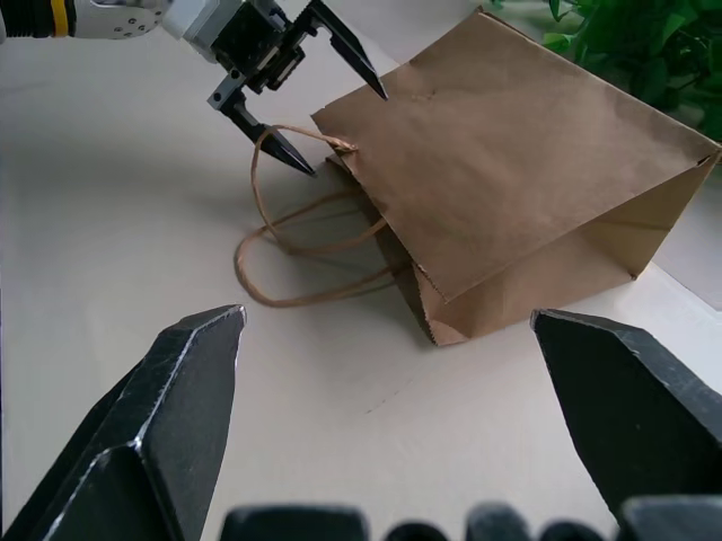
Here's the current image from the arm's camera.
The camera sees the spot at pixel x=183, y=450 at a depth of 6.6cm.
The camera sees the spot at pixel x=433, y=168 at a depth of 26.9cm.
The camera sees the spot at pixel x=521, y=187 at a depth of 24.1cm.
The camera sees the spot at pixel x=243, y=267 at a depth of 27.4cm.
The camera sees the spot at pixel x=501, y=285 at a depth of 23.7cm.
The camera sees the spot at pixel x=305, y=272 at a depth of 27.7cm.
